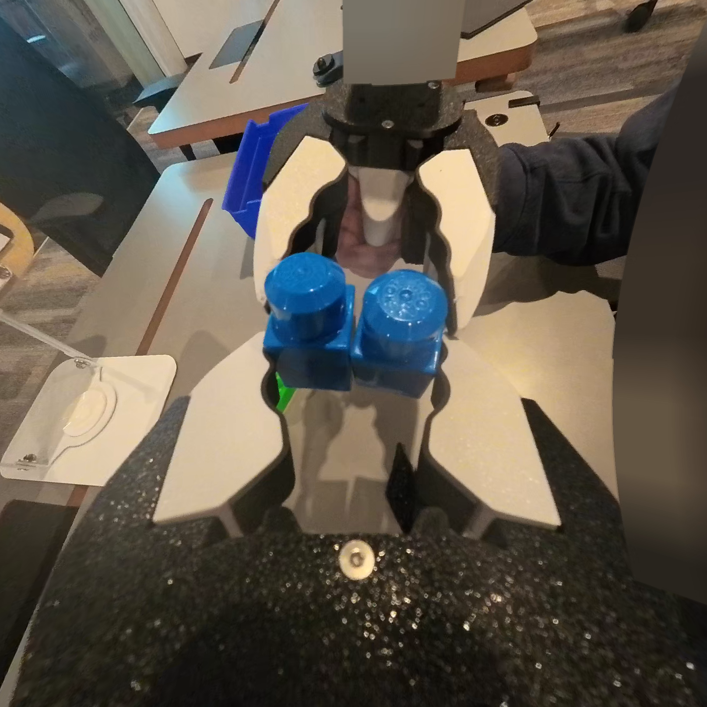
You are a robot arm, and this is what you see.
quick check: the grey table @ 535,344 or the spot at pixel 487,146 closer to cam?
spot at pixel 487,146
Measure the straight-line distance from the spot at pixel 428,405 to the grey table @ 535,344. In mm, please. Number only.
131
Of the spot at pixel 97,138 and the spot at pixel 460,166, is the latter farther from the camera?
no
